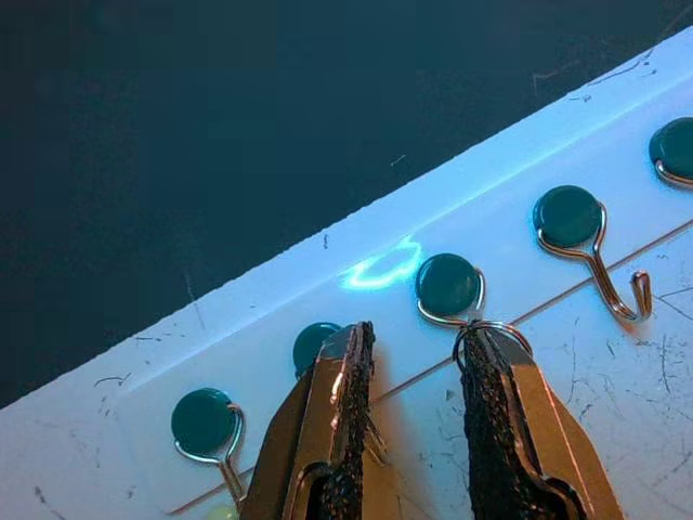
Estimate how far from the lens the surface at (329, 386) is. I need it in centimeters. 8.2 cm
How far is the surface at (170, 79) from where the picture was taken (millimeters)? 165 mm
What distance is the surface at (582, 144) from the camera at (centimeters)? 14.5 cm
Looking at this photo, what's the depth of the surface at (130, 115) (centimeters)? 16.4 cm
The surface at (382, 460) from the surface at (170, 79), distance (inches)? 6.0 in
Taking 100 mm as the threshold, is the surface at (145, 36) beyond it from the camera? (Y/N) Y
